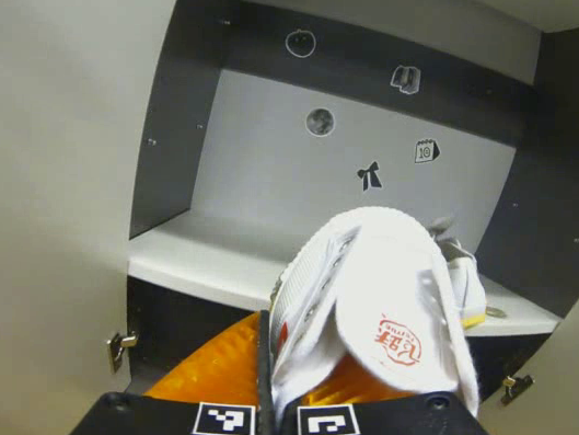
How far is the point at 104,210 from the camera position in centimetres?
21.1

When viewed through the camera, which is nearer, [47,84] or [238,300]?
[47,84]

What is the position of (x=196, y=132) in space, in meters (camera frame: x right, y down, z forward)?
(-0.124, -0.126, 0.438)

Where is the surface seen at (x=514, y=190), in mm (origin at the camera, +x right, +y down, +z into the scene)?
(348, -33, 459)

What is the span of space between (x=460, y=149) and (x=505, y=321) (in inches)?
12.62

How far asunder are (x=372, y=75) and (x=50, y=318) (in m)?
0.494

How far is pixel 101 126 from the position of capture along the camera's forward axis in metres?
0.172

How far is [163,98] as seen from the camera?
27.9 cm

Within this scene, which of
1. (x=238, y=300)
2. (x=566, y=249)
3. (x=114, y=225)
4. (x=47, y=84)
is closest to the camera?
(x=47, y=84)

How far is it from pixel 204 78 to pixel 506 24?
482 mm

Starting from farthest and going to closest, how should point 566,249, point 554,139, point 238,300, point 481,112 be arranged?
point 481,112, point 554,139, point 566,249, point 238,300

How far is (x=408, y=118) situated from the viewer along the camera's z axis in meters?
0.479

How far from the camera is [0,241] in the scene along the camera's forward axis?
114mm

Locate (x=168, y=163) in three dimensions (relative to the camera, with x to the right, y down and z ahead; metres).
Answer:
(-0.132, -0.063, 0.359)

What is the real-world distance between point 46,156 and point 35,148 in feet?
0.035

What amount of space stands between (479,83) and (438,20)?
130 mm

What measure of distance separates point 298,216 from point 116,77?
0.416 m

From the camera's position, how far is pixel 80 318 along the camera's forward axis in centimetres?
20.8

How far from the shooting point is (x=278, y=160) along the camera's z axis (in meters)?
0.517

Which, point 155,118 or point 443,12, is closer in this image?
point 155,118

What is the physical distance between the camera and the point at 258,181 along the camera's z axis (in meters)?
0.533

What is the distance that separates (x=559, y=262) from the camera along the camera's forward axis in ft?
1.057

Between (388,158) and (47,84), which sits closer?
(47,84)
